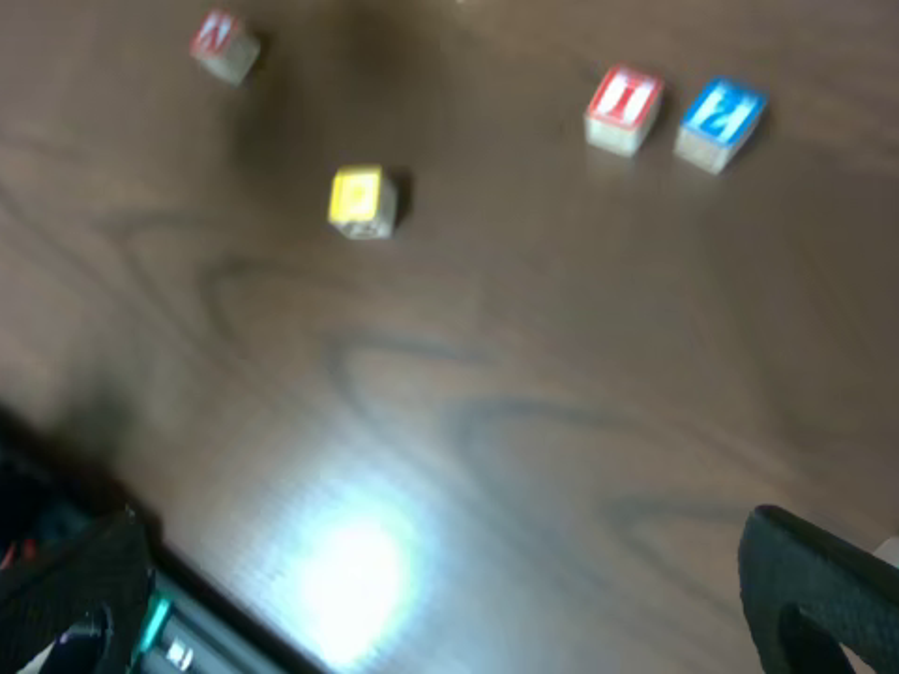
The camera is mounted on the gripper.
<question>To push the block @ (729,105) toward the cube @ (362,206), which side of the block @ (729,105) does my hand go on, left or right, from the camera's view?
1. left 2. right</question>
<answer>2</answer>
<question>If you cut the photo vertically between the block @ (729,105) and the cube @ (362,206), would the cube @ (362,206) be on the right-hand piece?
1. yes 2. no</question>
<answer>2</answer>
